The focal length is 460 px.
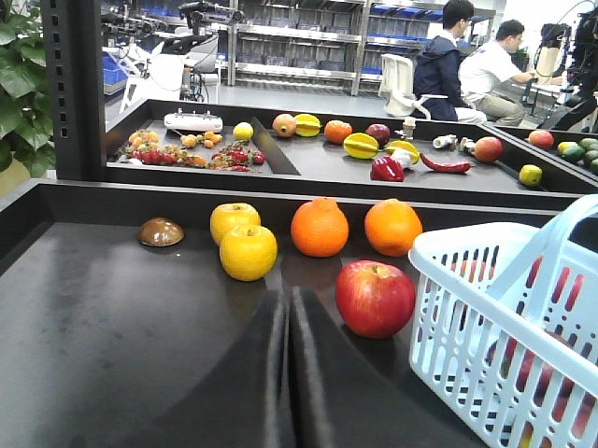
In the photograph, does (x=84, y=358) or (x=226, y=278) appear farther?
(x=226, y=278)

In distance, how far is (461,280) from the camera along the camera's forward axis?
0.414 meters

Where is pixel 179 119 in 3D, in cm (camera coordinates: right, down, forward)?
(-34.7, -25.8, 139.1)

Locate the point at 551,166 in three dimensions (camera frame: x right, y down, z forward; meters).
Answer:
(0.680, -0.102, 1.232)

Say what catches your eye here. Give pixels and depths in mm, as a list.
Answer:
- basket [486, 317]: 388 mm

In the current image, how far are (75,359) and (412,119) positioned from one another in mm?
1282

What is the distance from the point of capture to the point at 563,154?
5.041ft

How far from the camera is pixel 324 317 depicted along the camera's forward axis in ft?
0.318

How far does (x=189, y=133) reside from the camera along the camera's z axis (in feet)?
4.644

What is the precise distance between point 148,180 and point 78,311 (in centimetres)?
37.0

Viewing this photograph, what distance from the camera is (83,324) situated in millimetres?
542

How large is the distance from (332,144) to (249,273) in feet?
3.024

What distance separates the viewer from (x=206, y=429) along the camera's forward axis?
60mm

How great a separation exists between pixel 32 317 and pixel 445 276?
46.7cm

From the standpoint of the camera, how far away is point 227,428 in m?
0.061

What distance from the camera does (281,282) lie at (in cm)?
68.0

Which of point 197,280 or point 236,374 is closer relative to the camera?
point 236,374

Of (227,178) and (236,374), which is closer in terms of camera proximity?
(236,374)
